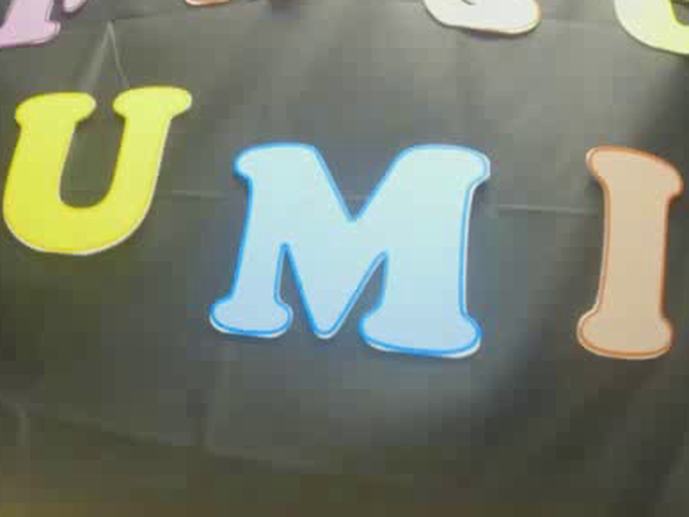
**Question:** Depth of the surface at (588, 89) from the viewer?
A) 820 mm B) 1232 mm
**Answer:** A

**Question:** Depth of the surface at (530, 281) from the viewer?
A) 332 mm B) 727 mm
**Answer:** B

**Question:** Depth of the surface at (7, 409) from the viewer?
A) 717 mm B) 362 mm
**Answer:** A

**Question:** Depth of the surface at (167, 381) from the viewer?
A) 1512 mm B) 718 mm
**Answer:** B

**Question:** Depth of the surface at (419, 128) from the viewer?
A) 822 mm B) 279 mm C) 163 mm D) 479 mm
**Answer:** A

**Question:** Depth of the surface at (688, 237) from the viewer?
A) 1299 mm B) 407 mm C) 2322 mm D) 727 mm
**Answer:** D

